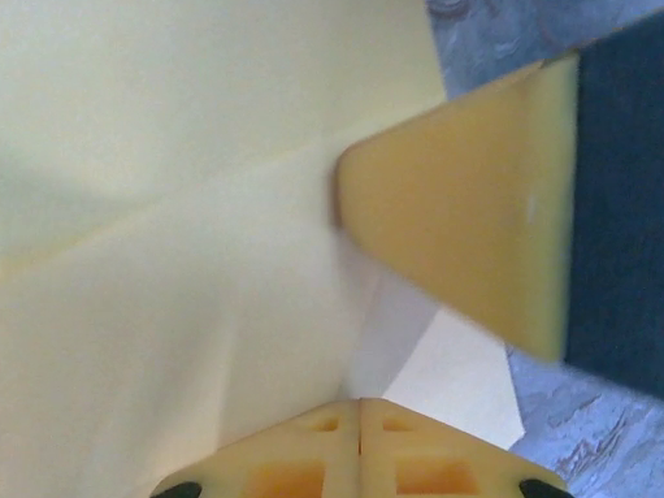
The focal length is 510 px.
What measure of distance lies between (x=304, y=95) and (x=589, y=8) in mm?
84

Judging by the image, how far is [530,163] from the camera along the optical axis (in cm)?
5.4

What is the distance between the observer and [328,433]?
78 millimetres

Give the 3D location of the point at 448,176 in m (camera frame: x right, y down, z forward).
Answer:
(0.015, -0.009, 0.063)

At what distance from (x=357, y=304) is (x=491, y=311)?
3.2cm

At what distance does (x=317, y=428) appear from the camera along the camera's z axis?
0.08 m

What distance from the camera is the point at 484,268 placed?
0.06 metres

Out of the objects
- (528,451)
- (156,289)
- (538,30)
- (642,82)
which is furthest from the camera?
(528,451)

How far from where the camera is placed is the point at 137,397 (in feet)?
0.23

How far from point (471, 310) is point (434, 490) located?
2.8 centimetres

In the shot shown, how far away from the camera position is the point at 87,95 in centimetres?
6.1

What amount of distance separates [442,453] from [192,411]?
3.7 cm

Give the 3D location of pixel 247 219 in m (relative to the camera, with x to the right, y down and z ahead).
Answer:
(-0.013, -0.004, 0.076)

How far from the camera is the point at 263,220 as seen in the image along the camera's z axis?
7.8 centimetres

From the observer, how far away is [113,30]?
6.1 cm

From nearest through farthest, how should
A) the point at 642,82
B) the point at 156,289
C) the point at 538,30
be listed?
the point at 642,82
the point at 156,289
the point at 538,30

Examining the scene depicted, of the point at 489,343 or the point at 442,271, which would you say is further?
the point at 489,343

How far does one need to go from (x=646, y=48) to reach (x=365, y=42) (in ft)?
0.15

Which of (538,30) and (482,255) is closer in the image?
(482,255)

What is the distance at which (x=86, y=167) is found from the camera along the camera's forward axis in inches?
2.47

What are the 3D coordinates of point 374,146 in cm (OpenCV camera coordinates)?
(0.6, -1.5, 7.4)

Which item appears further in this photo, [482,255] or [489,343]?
[489,343]

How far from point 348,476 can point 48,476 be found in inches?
1.53
